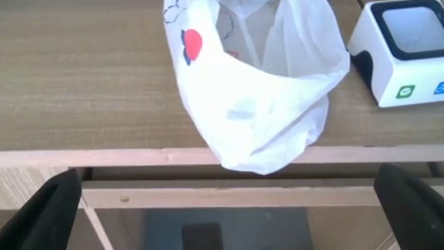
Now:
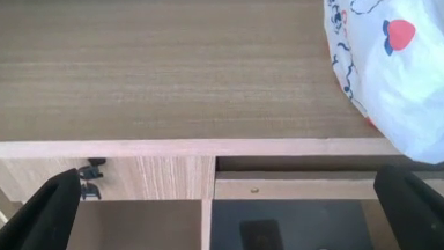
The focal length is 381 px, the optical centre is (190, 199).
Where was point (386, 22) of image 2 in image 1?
[183, 32]
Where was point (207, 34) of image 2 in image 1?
[74, 42]
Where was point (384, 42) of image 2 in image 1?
[183, 52]
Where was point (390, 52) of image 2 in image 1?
[188, 62]
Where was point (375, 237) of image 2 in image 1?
[315, 241]
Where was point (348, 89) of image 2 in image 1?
hidden
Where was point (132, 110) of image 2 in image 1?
out of view
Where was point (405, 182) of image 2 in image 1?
on the gripper
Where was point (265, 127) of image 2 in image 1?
[103, 138]
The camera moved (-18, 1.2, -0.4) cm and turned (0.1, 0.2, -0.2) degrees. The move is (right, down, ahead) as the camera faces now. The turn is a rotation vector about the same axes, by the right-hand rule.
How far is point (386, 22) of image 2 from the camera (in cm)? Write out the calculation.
Match in image 1: (183, 32)
Lens distortion: small
Without the rotation = (183, 32) rotated by (-0.1, -0.2, 0.2) degrees = (182, 33)
Parallax in x = 182 - 386 = -204 px
Pixels from centre = 182 - 190 = -8 px
Depth = (focal length · move right - pixels from centre · move ahead) / parallax = (381 · (-18) - (-8) · (-0.4)) / (-204) = (-6858 - 3.2) / (-204) = -6861.2 / (-204) = 33.6 cm
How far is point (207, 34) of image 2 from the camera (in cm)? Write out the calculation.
Match in image 1: (74, 42)
Lens distortion: small
Without the rotation = (74, 42) rotated by (-0.1, -0.2, 0.2) degrees = (73, 42)
Parallax in x = 73 - 207 = -134 px
Pixels from centre = 73 - 190 = -117 px
Depth = (focal length · move right - pixels from centre · move ahead) / parallax = (381 · (-18) - (-117) · (-0.4)) / (-134) = (-6858 - 46.8) / (-134) = -6904.8 / (-134) = 51.5 cm
